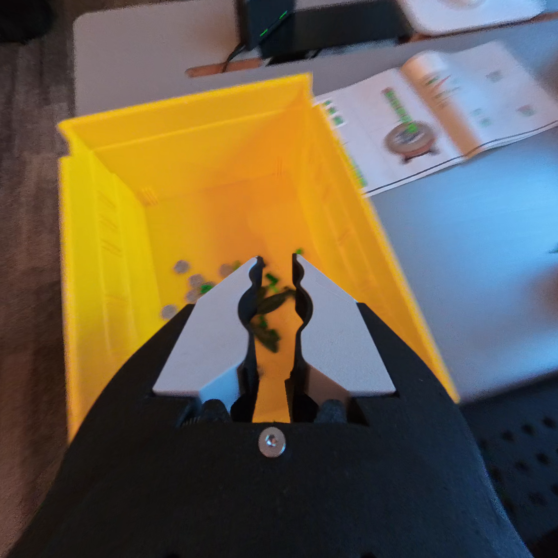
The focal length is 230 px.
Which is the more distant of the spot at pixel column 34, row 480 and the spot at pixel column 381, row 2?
The spot at pixel column 34, row 480.
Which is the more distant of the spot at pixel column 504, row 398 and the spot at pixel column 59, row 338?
The spot at pixel column 59, row 338.
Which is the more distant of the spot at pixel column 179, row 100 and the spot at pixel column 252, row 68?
The spot at pixel column 252, row 68.
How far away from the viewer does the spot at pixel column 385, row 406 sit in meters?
About 0.060 m.
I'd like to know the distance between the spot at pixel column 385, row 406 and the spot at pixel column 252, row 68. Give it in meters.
About 0.461 m.
